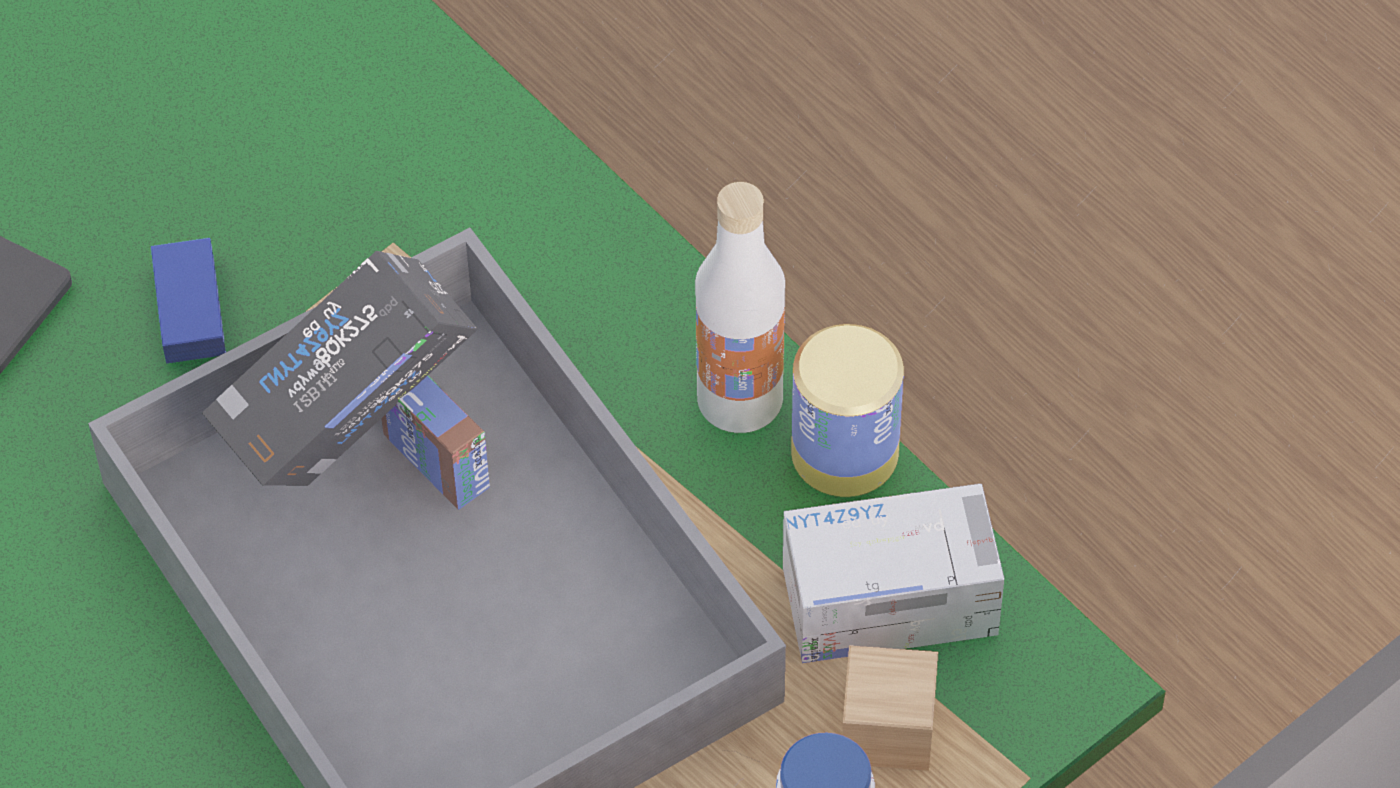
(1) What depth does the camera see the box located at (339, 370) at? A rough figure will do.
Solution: 2.6 meters
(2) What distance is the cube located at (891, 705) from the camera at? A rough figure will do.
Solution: 2.6 meters
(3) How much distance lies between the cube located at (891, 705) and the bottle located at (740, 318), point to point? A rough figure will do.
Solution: 0.3 meters
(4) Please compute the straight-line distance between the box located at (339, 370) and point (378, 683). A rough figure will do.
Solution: 0.2 meters
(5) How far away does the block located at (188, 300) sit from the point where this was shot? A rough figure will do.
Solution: 2.8 meters
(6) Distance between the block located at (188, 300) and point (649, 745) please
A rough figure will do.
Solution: 0.5 meters
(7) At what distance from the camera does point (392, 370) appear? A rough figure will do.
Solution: 2.6 meters
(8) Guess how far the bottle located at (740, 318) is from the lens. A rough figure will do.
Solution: 2.7 meters
